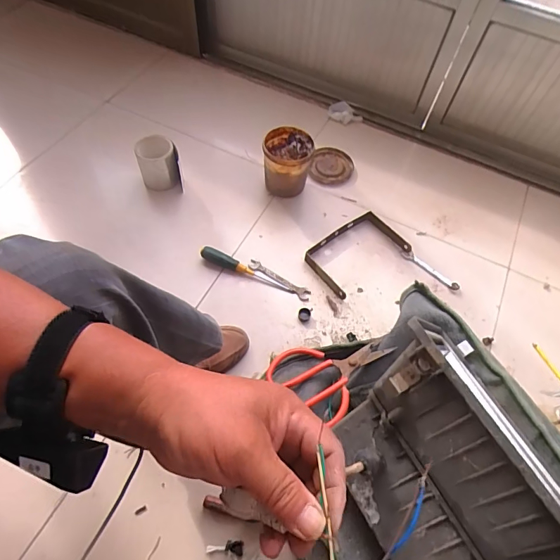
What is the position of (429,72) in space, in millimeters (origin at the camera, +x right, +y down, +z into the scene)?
(381, -528, 1029)

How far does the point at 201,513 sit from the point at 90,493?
0.20 metres

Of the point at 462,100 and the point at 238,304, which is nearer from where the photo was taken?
the point at 238,304

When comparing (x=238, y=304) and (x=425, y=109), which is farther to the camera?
(x=425, y=109)

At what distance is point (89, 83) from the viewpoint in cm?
122.5

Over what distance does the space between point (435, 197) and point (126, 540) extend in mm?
995

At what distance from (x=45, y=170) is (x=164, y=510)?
3.057 ft

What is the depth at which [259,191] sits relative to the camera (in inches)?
42.88

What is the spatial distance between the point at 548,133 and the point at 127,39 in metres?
1.37

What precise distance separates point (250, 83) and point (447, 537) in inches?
52.66

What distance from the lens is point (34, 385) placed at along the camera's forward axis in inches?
9.88

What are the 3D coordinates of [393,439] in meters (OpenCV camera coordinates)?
(0.108, 0.151, 0.383)

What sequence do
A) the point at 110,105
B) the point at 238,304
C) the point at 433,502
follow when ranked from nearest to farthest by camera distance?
the point at 433,502, the point at 238,304, the point at 110,105

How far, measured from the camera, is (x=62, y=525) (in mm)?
665

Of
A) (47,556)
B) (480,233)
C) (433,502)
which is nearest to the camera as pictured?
(433,502)

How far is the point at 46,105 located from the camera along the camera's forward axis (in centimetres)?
129.0

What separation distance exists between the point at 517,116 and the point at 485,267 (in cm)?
39.8

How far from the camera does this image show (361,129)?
1144 mm

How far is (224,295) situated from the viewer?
0.89 m

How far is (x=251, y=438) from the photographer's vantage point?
0.23m

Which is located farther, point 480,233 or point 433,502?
point 480,233

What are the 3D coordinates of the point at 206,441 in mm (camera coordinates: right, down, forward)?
(-41, 91, 227)

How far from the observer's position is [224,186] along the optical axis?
111.9 centimetres
